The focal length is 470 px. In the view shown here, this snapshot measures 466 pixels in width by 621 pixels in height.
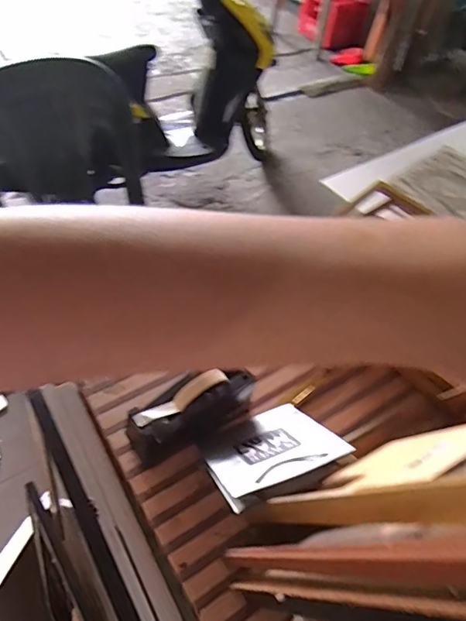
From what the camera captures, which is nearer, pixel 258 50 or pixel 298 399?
pixel 298 399

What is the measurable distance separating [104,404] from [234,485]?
1.003ft

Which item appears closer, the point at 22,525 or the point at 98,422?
the point at 98,422

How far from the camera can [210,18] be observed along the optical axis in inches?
79.55

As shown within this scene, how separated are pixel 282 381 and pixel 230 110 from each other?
1773 millimetres

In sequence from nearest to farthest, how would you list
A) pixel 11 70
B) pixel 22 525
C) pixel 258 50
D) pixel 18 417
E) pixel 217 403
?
pixel 217 403
pixel 11 70
pixel 22 525
pixel 18 417
pixel 258 50

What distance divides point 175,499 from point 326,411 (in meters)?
0.296

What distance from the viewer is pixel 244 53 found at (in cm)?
202.3

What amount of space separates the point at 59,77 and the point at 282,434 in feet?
3.639

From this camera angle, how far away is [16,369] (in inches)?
8.01

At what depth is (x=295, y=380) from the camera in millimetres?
851

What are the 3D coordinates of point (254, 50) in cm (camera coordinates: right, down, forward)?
(9.2, -112.5, 204.2)

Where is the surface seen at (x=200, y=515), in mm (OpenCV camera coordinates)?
(-47, 302, 695)

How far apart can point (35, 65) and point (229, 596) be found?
4.151 ft

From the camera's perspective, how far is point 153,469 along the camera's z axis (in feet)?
2.409

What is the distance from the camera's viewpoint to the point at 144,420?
27.01 inches

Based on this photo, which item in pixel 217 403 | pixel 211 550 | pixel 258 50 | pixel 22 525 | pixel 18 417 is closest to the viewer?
pixel 211 550

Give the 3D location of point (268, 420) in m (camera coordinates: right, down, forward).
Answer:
(0.059, 0.181, 0.777)

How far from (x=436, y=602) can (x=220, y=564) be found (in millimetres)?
505

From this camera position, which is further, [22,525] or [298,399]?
[22,525]

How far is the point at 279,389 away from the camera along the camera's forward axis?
83.8 cm

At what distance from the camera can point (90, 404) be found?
2.628 ft

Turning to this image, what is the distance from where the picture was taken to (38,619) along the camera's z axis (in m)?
1.181
